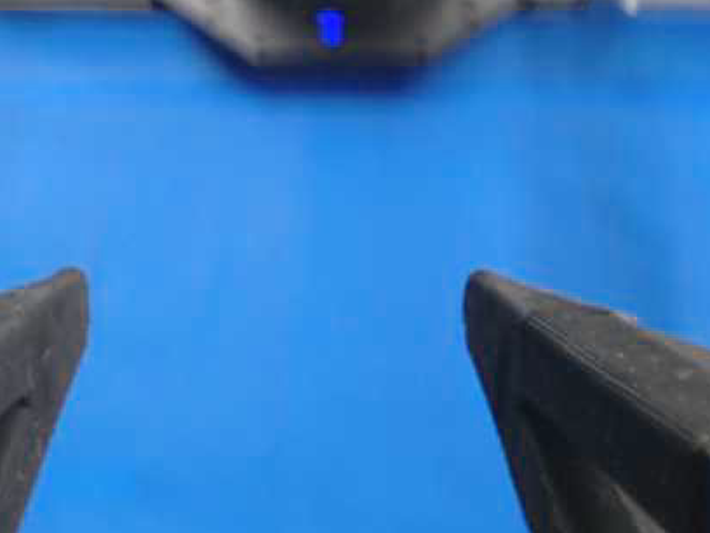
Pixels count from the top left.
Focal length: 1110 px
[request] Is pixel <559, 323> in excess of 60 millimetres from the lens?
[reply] Yep
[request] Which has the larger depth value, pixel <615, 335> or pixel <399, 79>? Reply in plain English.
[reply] My answer is pixel <399, 79>.
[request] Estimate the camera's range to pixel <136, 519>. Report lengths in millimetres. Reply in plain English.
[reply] Looks like 412 millimetres.
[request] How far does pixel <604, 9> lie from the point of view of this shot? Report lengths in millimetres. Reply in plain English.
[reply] That's 566 millimetres.
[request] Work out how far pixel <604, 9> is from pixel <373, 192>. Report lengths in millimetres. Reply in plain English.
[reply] About 159 millimetres.
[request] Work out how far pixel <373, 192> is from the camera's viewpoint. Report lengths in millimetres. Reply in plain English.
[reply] About 512 millimetres.
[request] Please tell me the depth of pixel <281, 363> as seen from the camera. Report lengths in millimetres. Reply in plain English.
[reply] It's 456 millimetres away.
